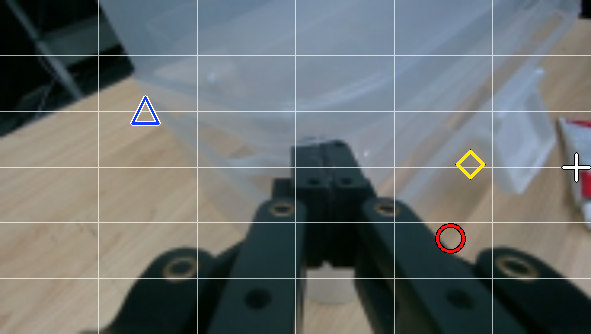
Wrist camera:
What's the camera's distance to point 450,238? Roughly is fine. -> Approximately 0.23 metres
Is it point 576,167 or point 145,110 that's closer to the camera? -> Point 576,167
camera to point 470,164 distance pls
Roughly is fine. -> Approximately 0.27 metres
